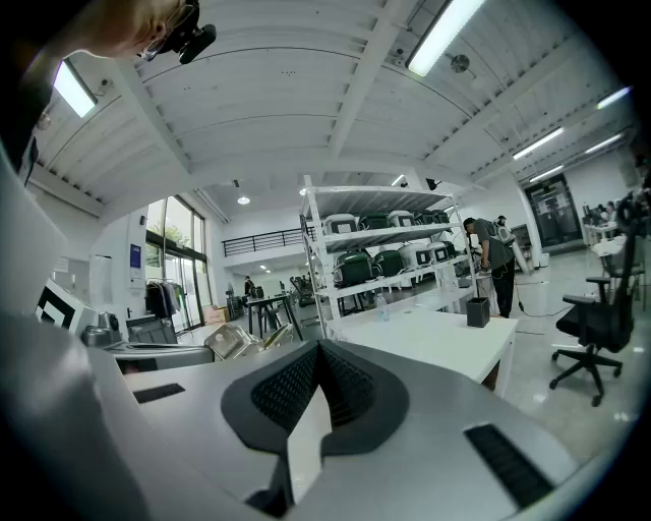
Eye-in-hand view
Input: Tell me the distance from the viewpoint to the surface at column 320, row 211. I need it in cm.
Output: 160.1 cm
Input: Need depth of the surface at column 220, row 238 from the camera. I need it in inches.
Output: 223.4 in
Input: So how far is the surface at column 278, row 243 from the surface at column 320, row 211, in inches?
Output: 192.6 in
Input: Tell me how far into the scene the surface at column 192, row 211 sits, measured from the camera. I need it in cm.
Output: 447.7 cm
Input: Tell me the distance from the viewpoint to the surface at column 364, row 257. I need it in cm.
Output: 130.2 cm
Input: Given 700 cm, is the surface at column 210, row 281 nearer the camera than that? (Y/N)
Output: Y
